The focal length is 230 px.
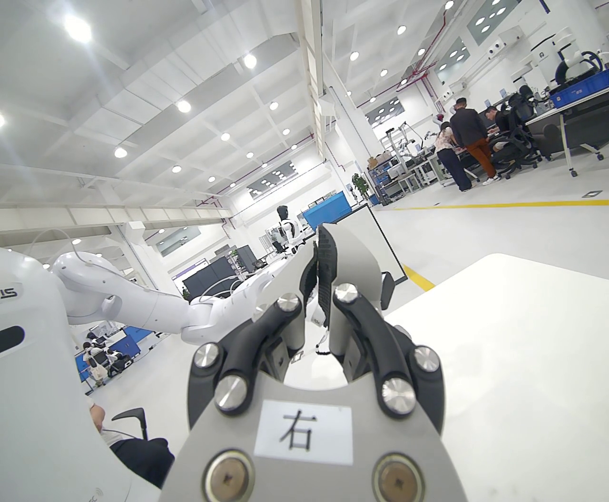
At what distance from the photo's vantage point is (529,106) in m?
3.20

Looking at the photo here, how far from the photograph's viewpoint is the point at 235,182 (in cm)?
673.6

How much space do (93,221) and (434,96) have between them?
30.486ft

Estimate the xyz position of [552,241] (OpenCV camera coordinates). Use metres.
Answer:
(1.855, 0.008, 1.596)

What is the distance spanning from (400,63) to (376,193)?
131.72 inches

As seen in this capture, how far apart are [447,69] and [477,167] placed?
3748 millimetres

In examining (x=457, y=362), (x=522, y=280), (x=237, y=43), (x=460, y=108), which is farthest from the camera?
(x=460, y=108)

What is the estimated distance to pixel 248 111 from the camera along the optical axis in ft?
15.21

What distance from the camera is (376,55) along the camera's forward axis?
4.94 meters

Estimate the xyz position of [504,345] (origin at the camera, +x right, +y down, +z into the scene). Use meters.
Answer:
(0.326, 0.175, 0.356)

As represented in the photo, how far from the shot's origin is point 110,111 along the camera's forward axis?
2.82m

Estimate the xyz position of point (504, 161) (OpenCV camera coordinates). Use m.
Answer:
(3.416, -1.366, 3.766)

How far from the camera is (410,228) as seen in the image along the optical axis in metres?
4.07

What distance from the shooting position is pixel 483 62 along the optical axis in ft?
17.15

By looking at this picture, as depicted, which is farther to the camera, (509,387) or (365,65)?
(365,65)

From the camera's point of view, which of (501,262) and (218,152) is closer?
(501,262)

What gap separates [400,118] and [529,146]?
13.239ft

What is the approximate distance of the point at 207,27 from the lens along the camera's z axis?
248.7 cm

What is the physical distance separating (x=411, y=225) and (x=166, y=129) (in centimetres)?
472.8

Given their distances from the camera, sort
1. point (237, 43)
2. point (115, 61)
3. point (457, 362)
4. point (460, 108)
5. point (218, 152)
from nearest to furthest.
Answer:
point (457, 362) → point (115, 61) → point (237, 43) → point (460, 108) → point (218, 152)

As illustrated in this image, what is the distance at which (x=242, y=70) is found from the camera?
3613 millimetres

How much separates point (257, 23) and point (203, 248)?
5174mm

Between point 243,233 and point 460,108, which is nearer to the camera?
point 460,108
